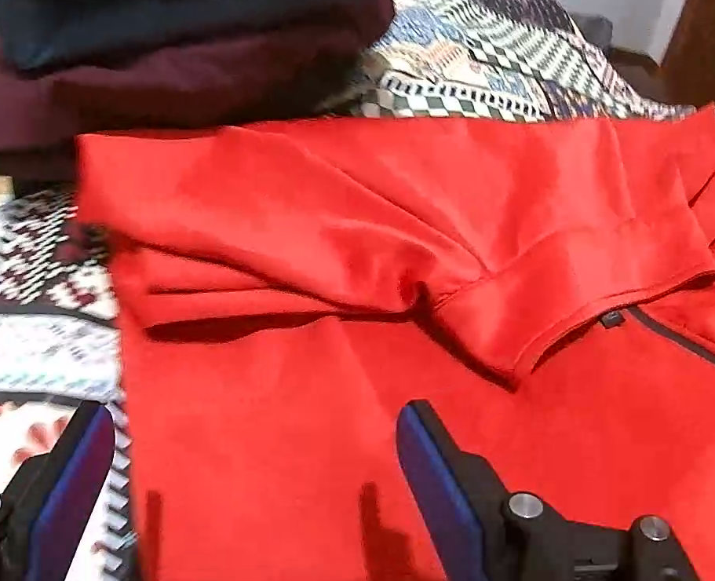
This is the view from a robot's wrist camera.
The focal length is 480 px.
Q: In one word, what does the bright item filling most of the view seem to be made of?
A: Fabric
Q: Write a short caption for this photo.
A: Gripper above a partly folded red garment
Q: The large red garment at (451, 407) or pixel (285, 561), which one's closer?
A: pixel (285, 561)
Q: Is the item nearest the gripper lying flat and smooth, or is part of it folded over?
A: Part of it is folded over, with creases in the material.
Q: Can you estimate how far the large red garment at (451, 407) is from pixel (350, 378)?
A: roughly 1.8 inches
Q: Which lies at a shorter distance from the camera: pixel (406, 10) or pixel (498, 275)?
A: pixel (498, 275)
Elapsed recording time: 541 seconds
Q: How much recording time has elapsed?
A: 541 seconds
